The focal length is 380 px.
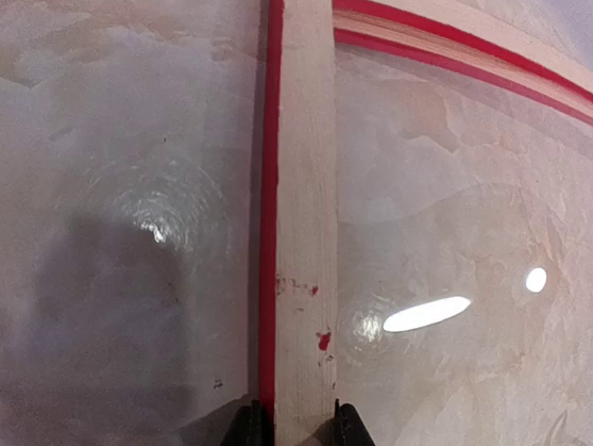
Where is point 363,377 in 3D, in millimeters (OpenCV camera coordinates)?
(22, 49, 112)

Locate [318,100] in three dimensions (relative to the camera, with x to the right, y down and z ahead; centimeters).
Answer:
(0.6, -3.4, 10.2)

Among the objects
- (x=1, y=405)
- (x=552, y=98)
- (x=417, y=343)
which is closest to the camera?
(x=1, y=405)

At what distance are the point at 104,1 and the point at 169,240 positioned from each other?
0.077 metres

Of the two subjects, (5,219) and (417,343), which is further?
(417,343)

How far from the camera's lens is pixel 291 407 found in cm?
8.3

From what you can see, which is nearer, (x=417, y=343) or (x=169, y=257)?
(x=169, y=257)

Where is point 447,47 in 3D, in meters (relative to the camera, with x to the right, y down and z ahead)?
(0.066, -0.076, 0.142)

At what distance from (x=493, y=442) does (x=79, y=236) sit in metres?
0.184

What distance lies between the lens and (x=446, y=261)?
133 millimetres

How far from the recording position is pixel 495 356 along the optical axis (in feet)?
0.462

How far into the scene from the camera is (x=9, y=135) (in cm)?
7.7

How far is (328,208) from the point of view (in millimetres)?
96

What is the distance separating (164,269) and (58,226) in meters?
0.030

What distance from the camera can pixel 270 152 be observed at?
0.101 metres

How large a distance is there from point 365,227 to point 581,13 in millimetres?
387

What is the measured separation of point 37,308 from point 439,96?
0.521ft

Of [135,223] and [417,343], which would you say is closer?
[135,223]

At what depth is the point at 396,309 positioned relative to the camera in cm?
12.0

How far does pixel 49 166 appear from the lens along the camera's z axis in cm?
8.2

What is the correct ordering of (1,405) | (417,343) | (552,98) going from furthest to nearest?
(552,98), (417,343), (1,405)

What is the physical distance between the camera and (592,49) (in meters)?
0.263
